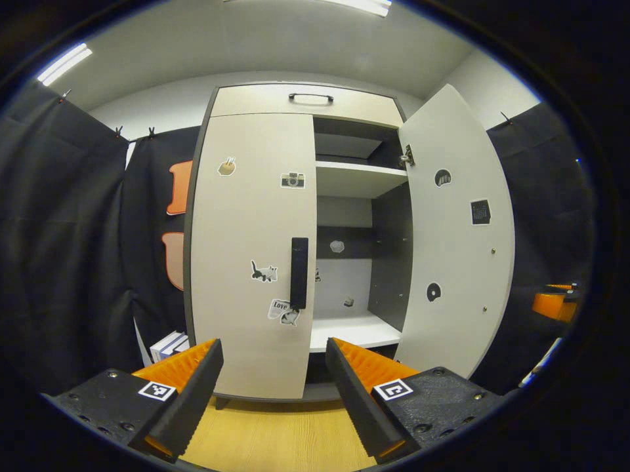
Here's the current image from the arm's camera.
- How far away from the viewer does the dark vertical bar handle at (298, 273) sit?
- about 37.2cm
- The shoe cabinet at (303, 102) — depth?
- about 44.2cm
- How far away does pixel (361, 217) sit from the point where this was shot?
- about 74.3cm
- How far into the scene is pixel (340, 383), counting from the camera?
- about 9.8cm
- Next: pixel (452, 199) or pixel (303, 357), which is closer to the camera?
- pixel (452, 199)
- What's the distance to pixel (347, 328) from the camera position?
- about 55.0cm
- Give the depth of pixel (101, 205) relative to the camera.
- about 59.8cm
